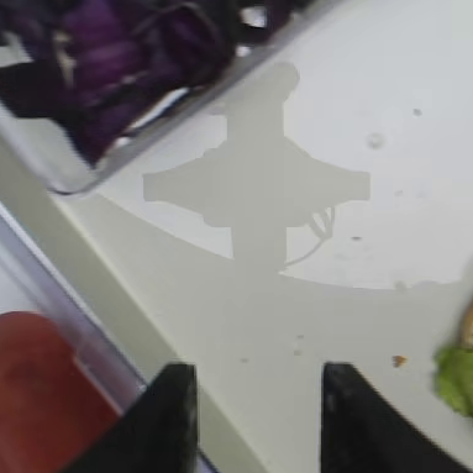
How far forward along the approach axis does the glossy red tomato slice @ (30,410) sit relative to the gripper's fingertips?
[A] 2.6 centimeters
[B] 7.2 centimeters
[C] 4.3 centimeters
[B] 7.2 centimeters
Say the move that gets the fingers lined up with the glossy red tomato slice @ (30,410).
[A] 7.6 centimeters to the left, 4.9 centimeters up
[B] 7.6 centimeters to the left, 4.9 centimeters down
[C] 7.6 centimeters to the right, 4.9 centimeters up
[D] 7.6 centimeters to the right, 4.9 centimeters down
[B] 7.6 centimeters to the left, 4.9 centimeters down
